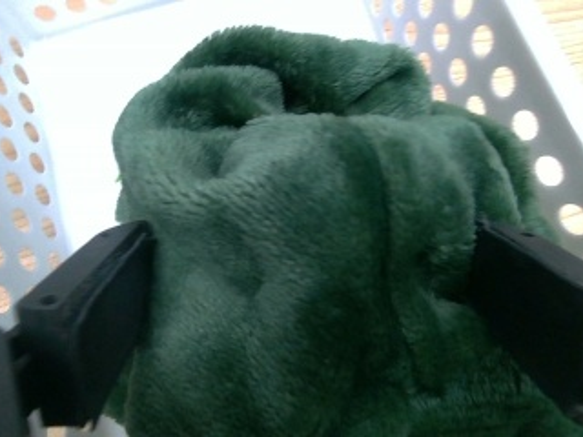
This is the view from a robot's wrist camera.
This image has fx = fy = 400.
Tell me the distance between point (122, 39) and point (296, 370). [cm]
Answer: Roughly 18 centimeters in a straight line.
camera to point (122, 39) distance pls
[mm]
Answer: 182 millimeters from the camera.
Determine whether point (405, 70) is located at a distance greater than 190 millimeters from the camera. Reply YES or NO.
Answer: NO
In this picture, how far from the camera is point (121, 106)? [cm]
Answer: Its depth is about 17 centimeters.
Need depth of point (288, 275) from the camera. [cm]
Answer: Approximately 7 centimeters.
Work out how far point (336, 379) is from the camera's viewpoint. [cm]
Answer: Its depth is about 6 centimeters.
